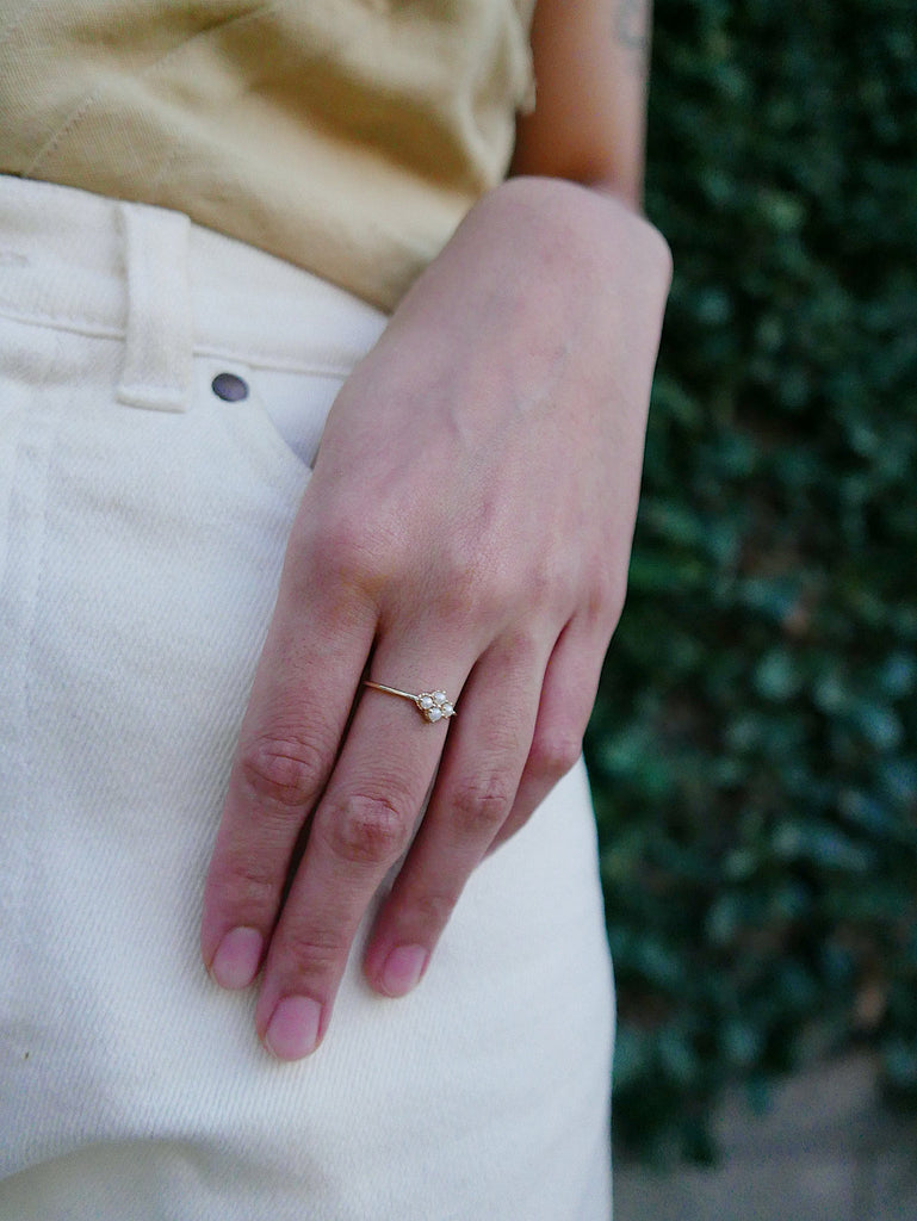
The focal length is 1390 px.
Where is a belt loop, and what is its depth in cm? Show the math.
Location: (156, 310)
Opposite edges: (154, 208), (159, 410)
Apparent size = √((159 − 154)² + (410 − 208)²) = 202 px
True size ≈ 4.6 cm
Depth = focal length × true size ÷ apparent size = 1390 × 4.6 ÷ 202 = 31.7 cm
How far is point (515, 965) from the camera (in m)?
0.33
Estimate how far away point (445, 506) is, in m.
0.30
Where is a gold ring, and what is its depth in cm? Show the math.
Location: (421, 701)
Opposite edges: (363, 680), (454, 713)
Apparent size = √((454 − 363)² + (713 − 680)²) = 97 px
True size ≈ 2.1 cm
Depth = focal length × true size ÷ apparent size = 1390 × 2.1 ÷ 97 = 30.1 cm
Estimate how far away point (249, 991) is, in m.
0.30
